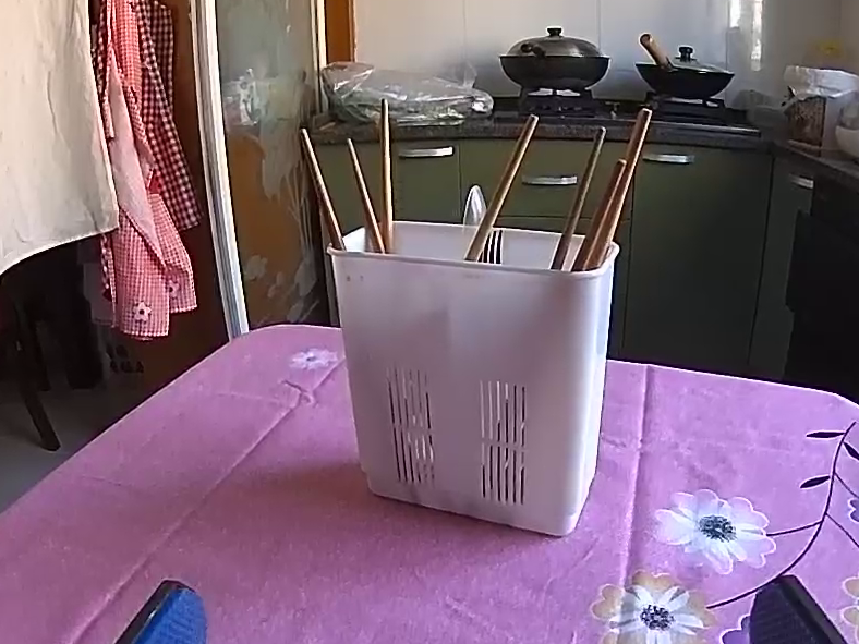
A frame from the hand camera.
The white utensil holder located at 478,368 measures 0.139 m across.
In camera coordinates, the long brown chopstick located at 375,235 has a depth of 0.369 m.
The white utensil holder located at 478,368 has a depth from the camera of 0.336 m.
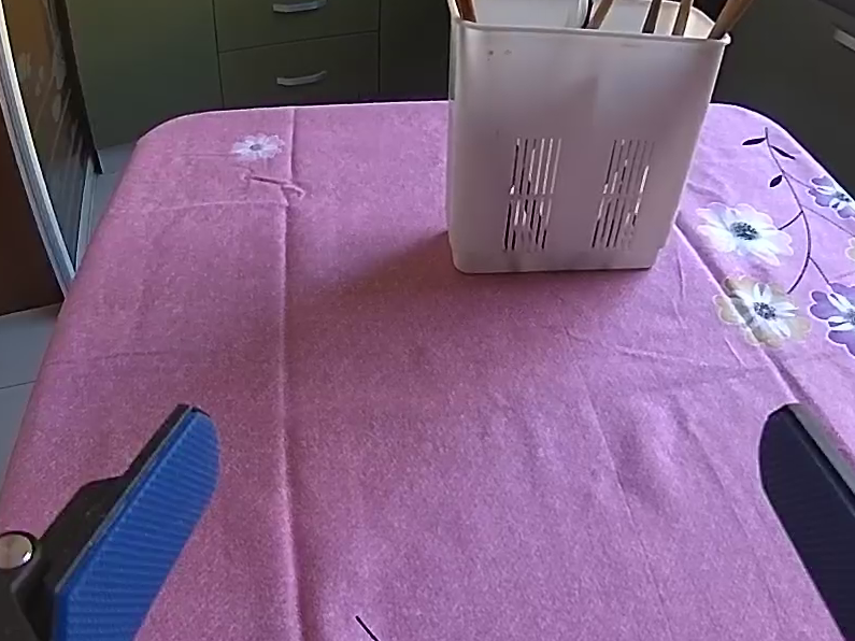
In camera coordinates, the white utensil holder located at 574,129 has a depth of 0.340 m.
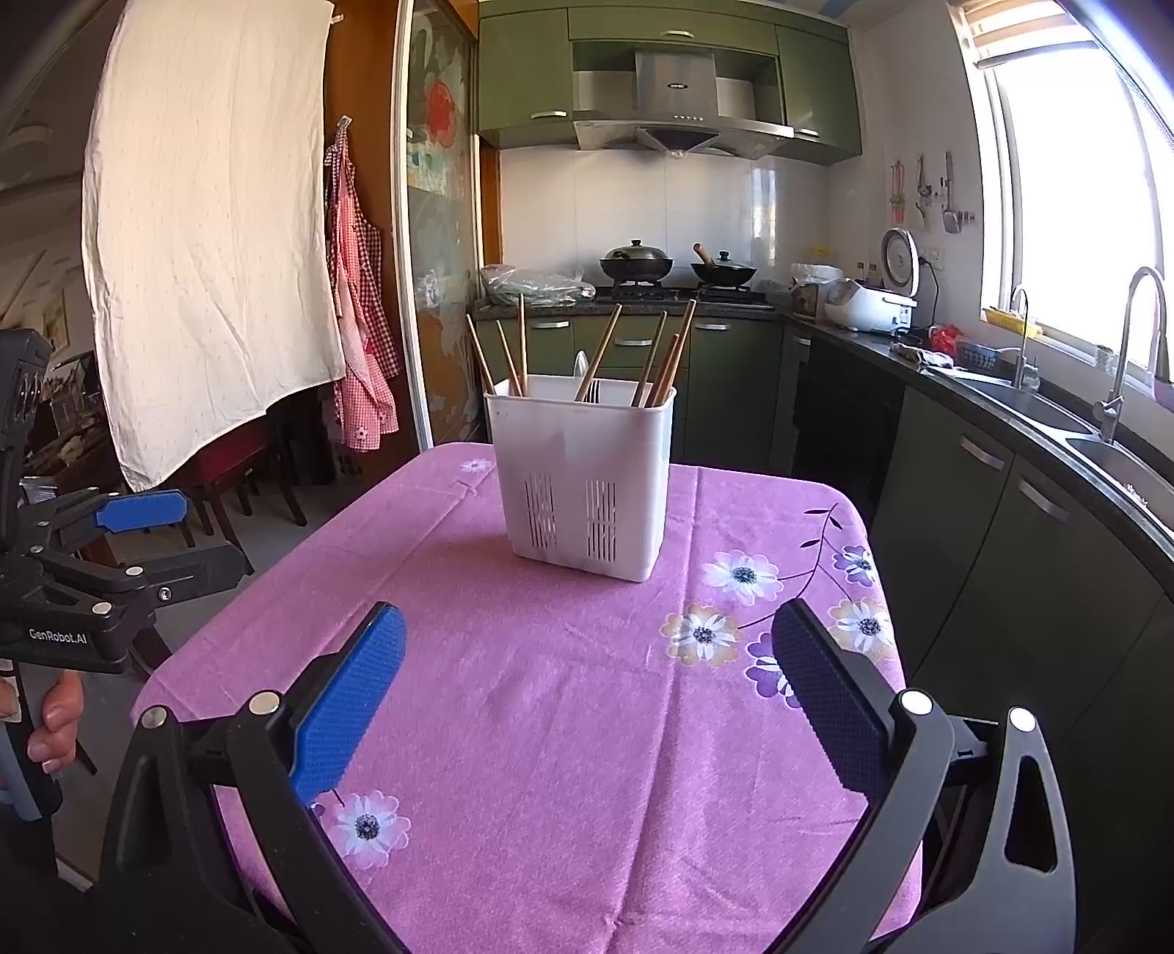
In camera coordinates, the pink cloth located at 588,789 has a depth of 0.217 m.
